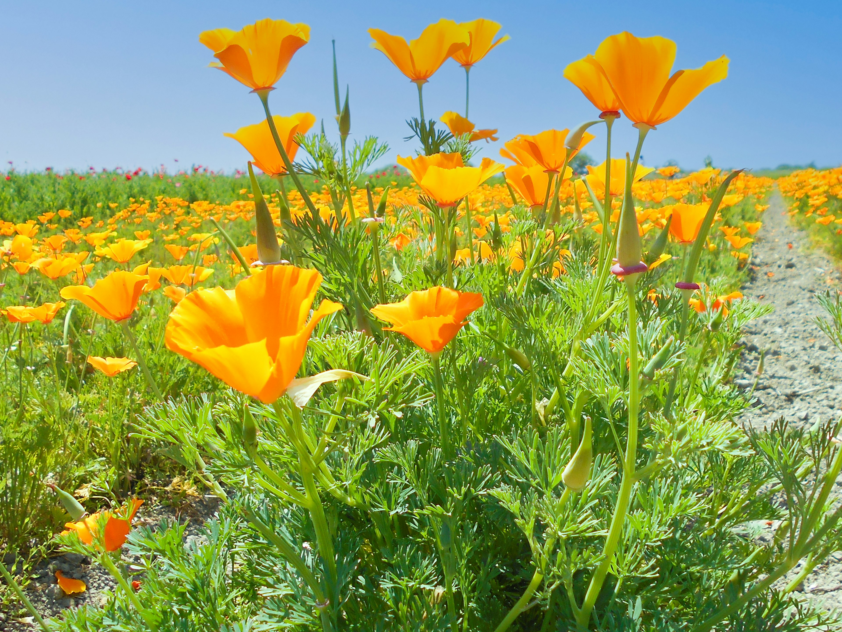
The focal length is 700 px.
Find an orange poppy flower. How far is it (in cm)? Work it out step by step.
Location: (251, 329)
Edge pixels: (168, 348), (338, 304)
Size in the image = √((338 - 168)² + (348 - 304)²) = 176 px
Physical size ≈ 5.9 cm
Depth = focal length × physical size / size in the image = 700 × 5.9 / 176 = 23.5 cm
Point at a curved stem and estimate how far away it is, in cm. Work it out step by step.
Location: (284, 153)
Edge pixels: (257, 92), (313, 215)
Size in the image = √((313 - 257)² + (215 - 92)²) = 135 px
Physical size ≈ 6.4 cm
Depth = focal length × physical size / size in the image = 700 × 6.4 / 135 = 33.2 cm
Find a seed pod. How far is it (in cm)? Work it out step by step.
Location: (628, 227)
Edge pixels: (627, 154), (628, 267)
Size in the image = √((628 - 627)² + (267 - 154)²) = 113 px
Physical size ≈ 3.7 cm
Depth = focal length × physical size / size in the image = 700 × 3.7 / 113 = 22.9 cm
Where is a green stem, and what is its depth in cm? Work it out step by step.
Location: (315, 503)
Edge pixels: (291, 404), (337, 606)
Size in the image = √((337 - 291)² + (606 - 404)²) = 207 px
Physical size ≈ 7.6 cm
Depth = focal length × physical size / size in the image = 700 × 7.6 / 207 = 25.7 cm
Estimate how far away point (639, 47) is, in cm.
24.0
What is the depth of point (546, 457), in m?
0.290
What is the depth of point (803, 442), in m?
0.323
